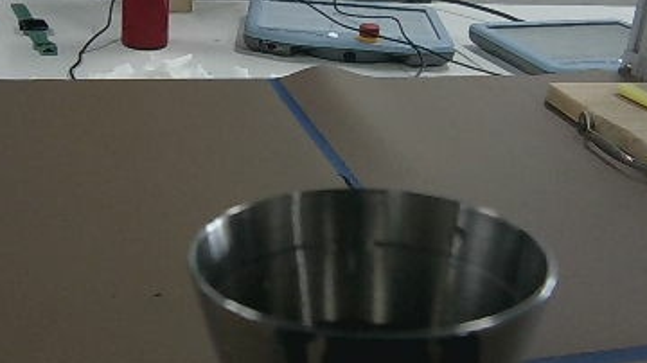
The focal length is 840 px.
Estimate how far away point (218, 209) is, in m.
0.51
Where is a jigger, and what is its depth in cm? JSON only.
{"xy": [372, 335], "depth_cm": 16.5}
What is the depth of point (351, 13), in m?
1.28
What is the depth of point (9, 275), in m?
0.42
